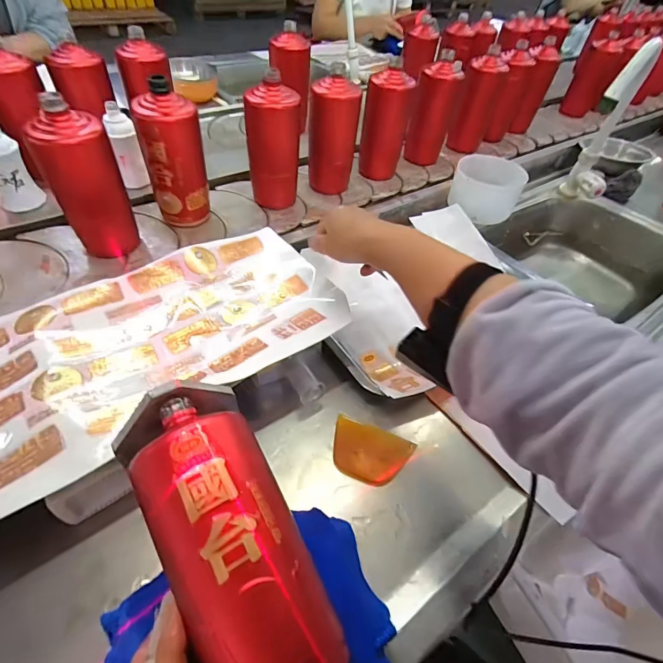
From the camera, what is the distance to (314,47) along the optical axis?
1301mm

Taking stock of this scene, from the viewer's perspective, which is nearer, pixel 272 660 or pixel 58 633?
pixel 272 660

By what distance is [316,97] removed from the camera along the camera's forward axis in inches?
24.14

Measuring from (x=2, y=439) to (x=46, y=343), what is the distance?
4.18 inches

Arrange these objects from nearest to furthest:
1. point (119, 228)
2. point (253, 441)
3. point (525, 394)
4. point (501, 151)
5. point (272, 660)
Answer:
point (272, 660), point (525, 394), point (253, 441), point (119, 228), point (501, 151)

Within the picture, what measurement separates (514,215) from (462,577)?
717 mm

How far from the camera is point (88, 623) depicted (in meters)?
0.29

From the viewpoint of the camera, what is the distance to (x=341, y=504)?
36.2 centimetres

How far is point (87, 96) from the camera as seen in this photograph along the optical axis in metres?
0.60

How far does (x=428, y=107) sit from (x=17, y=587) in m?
0.92

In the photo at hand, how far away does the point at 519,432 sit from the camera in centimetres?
25.3

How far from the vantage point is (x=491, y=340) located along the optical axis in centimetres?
25.9

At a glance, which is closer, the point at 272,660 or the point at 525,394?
the point at 272,660

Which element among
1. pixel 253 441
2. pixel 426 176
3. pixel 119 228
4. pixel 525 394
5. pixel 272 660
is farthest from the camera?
pixel 426 176

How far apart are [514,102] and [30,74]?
0.97m

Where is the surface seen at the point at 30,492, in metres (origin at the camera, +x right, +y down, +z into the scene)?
(-0.234, 0.126, 0.296)

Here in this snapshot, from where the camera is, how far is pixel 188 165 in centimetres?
54.5

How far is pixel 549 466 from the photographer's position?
23.8 cm

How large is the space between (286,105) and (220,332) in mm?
364

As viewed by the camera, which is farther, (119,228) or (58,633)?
(119,228)

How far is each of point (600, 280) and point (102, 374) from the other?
916mm

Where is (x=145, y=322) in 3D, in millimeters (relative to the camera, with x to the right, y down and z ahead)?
(-209, -10, 428)

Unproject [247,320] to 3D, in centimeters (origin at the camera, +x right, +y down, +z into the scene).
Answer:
(-9.8, -1.3, 44.3)
